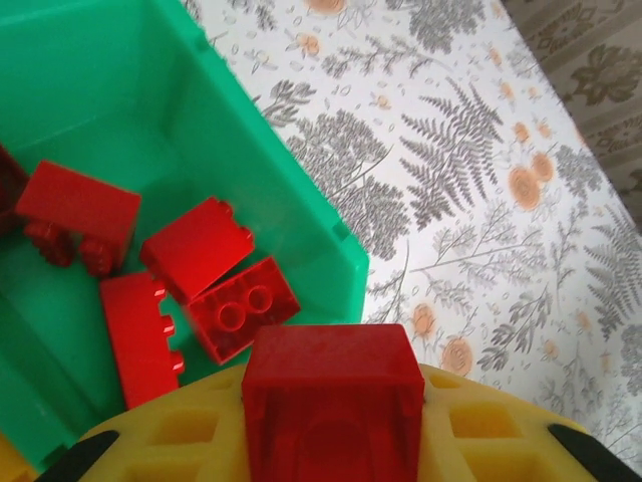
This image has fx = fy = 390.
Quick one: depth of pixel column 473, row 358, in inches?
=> ~11.0in.
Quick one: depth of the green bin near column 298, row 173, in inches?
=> ~6.0in.
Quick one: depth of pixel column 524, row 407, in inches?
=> ~2.7in.
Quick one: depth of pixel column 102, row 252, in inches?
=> ~5.3in.
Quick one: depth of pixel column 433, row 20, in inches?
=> ~13.4in.
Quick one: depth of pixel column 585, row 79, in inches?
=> ~17.6in.
